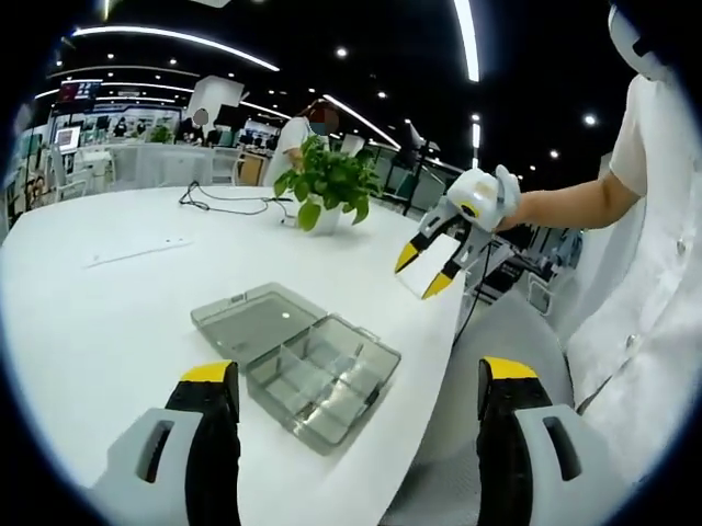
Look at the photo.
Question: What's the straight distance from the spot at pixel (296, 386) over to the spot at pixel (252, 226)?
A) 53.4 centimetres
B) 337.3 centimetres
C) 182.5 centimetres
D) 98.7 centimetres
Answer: A)

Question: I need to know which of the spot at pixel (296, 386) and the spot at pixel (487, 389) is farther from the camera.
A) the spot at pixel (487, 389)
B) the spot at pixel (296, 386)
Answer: B)

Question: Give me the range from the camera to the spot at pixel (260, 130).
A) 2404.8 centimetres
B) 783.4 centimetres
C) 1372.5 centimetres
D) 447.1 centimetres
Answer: D)

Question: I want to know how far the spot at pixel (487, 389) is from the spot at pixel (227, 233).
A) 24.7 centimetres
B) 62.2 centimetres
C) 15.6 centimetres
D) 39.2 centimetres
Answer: B)

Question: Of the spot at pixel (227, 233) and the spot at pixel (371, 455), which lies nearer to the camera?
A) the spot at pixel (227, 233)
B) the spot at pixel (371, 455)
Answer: B)

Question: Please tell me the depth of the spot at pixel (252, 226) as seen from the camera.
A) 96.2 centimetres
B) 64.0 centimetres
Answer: B)

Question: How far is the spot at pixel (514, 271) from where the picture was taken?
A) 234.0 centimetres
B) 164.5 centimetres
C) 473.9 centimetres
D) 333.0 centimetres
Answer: A)

